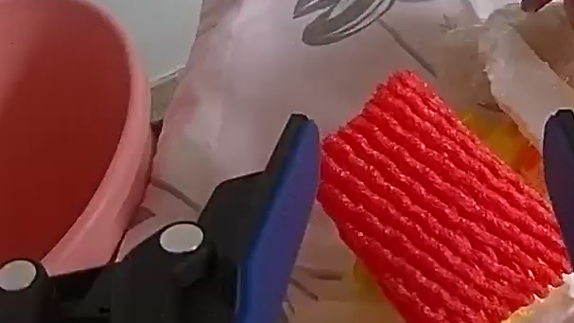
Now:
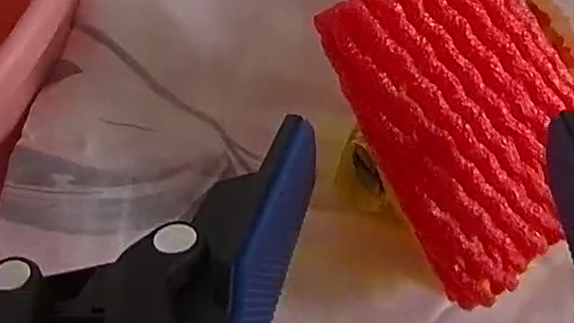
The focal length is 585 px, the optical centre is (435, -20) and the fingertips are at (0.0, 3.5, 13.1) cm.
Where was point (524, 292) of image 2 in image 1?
out of view
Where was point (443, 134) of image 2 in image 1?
[397, 234]
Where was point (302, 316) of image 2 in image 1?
out of view
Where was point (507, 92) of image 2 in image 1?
[449, 197]
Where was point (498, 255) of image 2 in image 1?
[463, 322]
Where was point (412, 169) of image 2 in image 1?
[380, 261]
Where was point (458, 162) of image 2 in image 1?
[413, 253]
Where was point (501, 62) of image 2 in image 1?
[439, 174]
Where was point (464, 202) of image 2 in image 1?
[424, 283]
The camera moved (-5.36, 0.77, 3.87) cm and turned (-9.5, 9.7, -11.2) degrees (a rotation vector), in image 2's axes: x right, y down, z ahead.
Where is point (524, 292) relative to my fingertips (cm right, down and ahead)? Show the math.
In image 1: out of view, so can't triangulate
Depth by eye ≈ 16.1 cm
Right of the camera ≈ 2.8 cm
Down from the camera ≈ 9.6 cm
Offset = (right, down, depth) − fingertips = (2.8, 9.6, 16.1) − (0.0, 3.5, 13.1) = (2.8, 6.1, 3.0) cm
Would closing now pinch that exact spot? no
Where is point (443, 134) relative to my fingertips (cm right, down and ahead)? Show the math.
In image 1: (397, 234)
Lens distortion: large, but it has little effect on this depth
Without the rotation = (397, 234) rotated by (9.5, -9.7, 11.2) degrees = (262, 111)
Disparity in x = 262 − 443 = -181 px
Pixels from centre = 262 − 435 = -173 px
Depth = (focal length × move right − pixels from centre × move ahead) / disparity = (585 × (-5.36) − (-173) × 3.87) / (-181) = (-3135.6 − (-669.51)) / (-181) = -2466.09 / (-181) = 13.6 cm
Right of the camera = (x − centre x) × depth / focal length = (443 − 435) × 13.6 / 585 = 0.2 cm
Down from the camera = (y − centre y) × depth / focal length = (134 − (-20)) × 13.6 / 585 = 3.6 cm
Offset = (right, down, depth) − fingertips = (0.2, 3.6, 13.6) − (0.0, 3.5, 13.1) = (0.2, 0.1, 0.5) cm
Would closing now pinch that exact spot? yes
